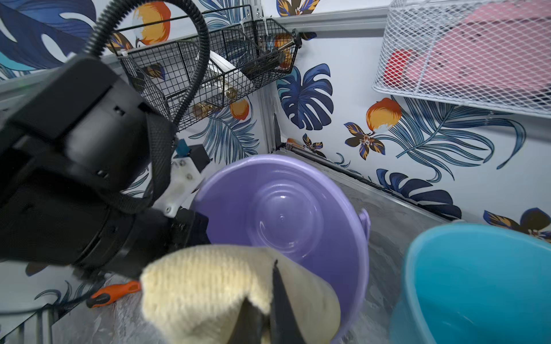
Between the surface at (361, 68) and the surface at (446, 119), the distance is 20.0 centimetres.
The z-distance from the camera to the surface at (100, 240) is 13.6 centimetres.
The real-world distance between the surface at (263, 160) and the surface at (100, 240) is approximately 15.2 centimetres.
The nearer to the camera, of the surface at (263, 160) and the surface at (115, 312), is the surface at (263, 160).
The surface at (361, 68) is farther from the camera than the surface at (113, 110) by 33.0 centimetres.
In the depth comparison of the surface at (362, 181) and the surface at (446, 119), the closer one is the surface at (446, 119).
